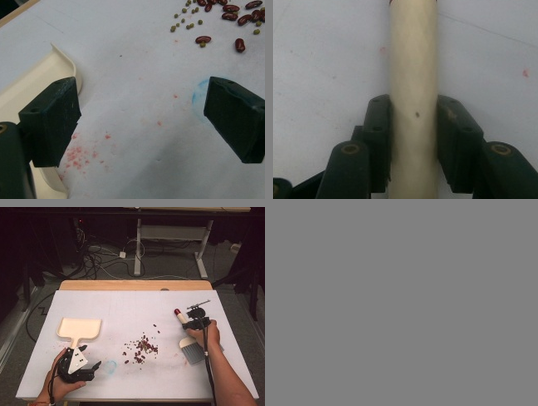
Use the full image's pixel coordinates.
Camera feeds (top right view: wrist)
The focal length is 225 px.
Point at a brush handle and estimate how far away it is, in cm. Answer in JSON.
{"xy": [413, 108], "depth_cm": 8.6}
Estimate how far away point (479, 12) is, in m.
0.127
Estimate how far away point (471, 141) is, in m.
0.071
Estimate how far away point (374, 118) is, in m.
0.081
